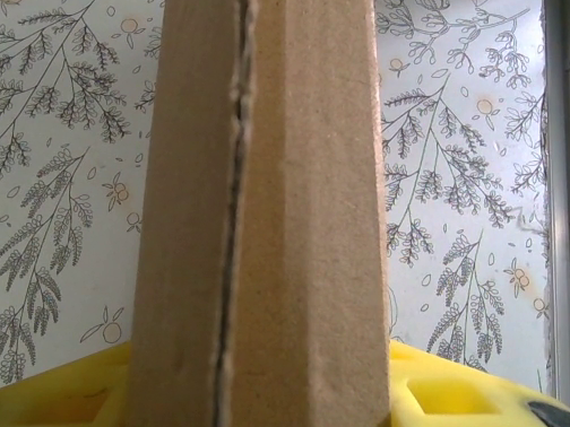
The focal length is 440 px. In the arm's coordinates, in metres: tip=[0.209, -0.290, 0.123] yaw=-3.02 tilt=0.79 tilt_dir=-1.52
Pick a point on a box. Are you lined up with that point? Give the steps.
Box: pixel (260, 341)
Going straight down, the gripper lands at: (256, 357)
Gap right in the image ~ -0.002 m
Gap up in the image ~ 0.002 m
Image right, in the arm's axes = (cos(yaw), sin(yaw)) = (cos(-3.02), sin(-3.02)) = (-0.993, -0.121)
Image up, in the arm's axes = (-sin(yaw), cos(yaw)) = (0.121, -0.993)
Move = gap right * image right + gap up * image up = -0.002 * (-0.993, -0.121) + 0.002 * (0.121, -0.993) = (0.002, -0.002) m
New position = tip + move = (0.209, -0.290) + (0.002, -0.002) = (0.211, -0.292) m
Distance to move = sqrt(0.002**2 + (-0.002)**2) = 0.003 m
Lined up (within 0.02 m)? 0.003 < 0.02, so yes
